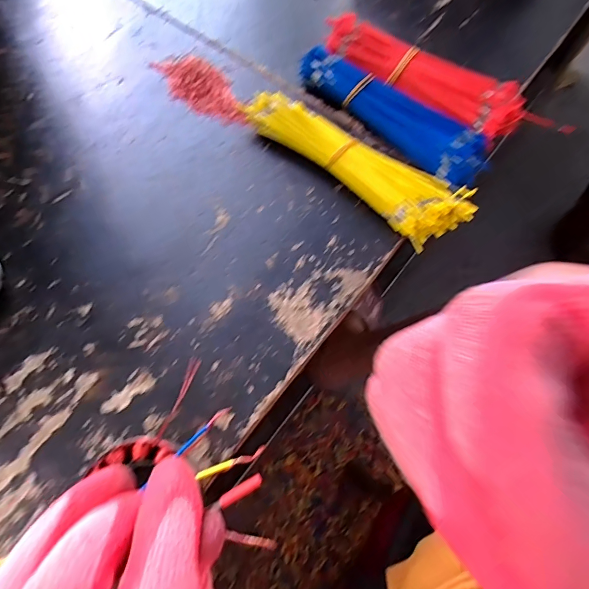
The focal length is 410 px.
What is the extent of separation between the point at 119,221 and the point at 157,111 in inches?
6.07

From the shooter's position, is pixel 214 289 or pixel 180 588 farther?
pixel 214 289

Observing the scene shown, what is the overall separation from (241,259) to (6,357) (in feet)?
0.753

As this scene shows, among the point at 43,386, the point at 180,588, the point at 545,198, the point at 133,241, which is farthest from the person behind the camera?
the point at 545,198

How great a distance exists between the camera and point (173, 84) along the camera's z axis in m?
0.509

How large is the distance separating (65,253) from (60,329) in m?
0.084

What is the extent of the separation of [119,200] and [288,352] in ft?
0.822

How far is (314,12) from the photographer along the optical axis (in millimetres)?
582

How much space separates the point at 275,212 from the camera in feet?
1.438

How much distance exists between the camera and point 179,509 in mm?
131

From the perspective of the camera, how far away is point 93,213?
1.443 feet

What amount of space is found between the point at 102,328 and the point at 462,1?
0.639m

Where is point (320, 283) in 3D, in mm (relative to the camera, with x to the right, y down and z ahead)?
(25, -11, 403)

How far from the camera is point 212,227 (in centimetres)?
43.0

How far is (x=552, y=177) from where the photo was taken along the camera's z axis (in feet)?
3.533

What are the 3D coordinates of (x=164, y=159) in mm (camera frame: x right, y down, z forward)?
(-146, -151, 464)

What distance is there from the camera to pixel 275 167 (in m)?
0.465

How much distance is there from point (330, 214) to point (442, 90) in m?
0.208

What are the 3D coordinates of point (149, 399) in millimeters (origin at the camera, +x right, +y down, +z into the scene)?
(-125, 91, 355)

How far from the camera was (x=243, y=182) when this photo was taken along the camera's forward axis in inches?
17.96

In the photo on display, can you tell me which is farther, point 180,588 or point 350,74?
point 350,74

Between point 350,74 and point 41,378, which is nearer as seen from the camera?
point 41,378

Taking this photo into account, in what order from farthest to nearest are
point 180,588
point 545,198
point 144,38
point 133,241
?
point 545,198 → point 144,38 → point 133,241 → point 180,588
